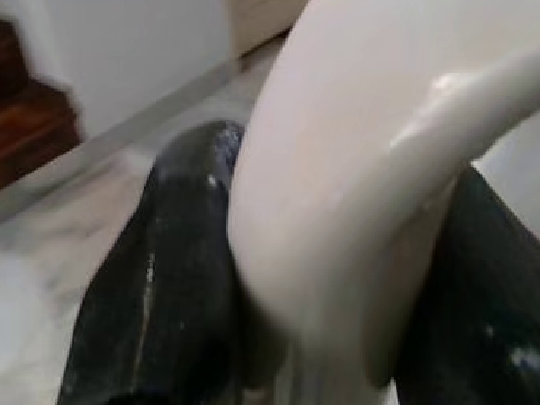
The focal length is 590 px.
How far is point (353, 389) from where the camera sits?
0.073 metres

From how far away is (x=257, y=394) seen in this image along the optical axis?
0.237 feet

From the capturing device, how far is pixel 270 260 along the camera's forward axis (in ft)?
0.193

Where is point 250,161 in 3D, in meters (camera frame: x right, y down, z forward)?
(-0.002, -0.004, 0.061)

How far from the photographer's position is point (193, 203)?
0.215 ft

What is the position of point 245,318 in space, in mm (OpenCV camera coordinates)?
(-3, 12, 64)

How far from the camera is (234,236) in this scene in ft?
0.204

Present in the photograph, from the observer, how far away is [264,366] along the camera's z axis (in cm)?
6.8

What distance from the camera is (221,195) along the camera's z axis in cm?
6.7

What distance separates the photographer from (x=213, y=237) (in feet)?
0.203

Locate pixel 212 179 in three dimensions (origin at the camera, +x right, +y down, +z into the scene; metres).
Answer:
(-0.007, -0.003, 0.069)

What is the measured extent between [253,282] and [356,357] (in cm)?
1.5

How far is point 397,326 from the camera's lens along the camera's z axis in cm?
6.8
